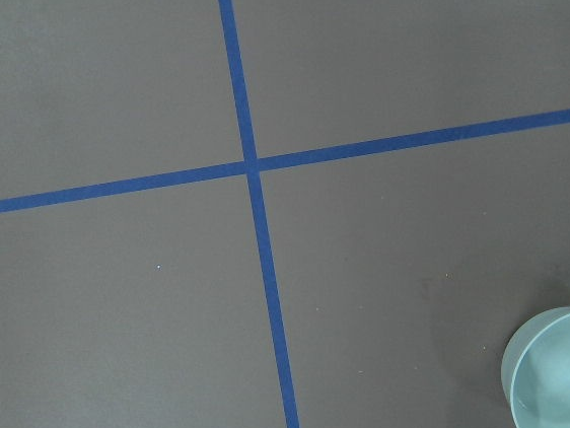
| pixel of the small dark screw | Not in view |
| the bowl distance from lens | 36.3 cm |
